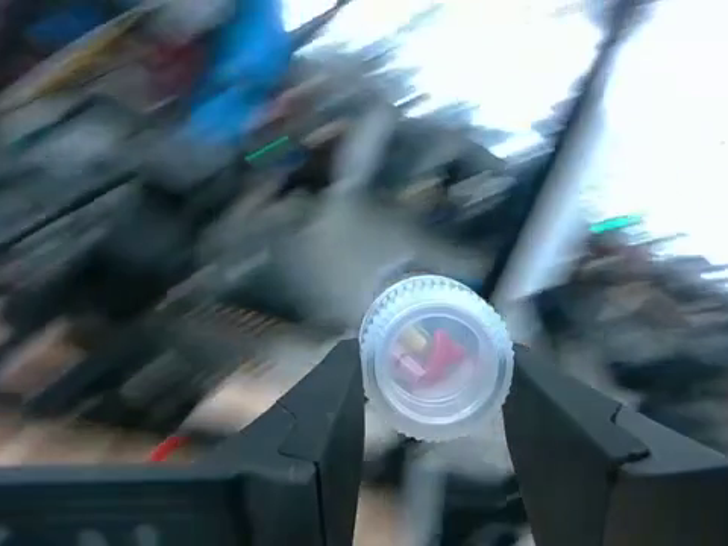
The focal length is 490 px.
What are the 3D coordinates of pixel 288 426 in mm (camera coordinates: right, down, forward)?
(-10, 21, 69)

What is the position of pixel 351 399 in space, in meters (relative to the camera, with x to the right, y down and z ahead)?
(-0.002, 0.021, 0.082)

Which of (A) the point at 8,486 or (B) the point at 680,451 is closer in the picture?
(A) the point at 8,486

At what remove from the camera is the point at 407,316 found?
3.72 inches

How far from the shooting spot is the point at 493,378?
9.4 centimetres

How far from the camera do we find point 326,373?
0.088 meters

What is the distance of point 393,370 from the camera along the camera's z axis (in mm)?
96

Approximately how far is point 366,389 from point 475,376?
0.071 feet

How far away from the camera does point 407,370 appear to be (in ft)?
0.315

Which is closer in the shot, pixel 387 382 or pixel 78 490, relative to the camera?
pixel 78 490

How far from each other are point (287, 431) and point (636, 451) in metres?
0.045

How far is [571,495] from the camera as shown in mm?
70

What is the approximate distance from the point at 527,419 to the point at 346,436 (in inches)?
1.28

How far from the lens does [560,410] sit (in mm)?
73

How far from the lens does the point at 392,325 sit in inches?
3.71

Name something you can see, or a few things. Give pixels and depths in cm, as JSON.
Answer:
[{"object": "small medicine bottle", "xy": [434, 357], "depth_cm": 9.6}]

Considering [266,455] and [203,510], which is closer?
[203,510]
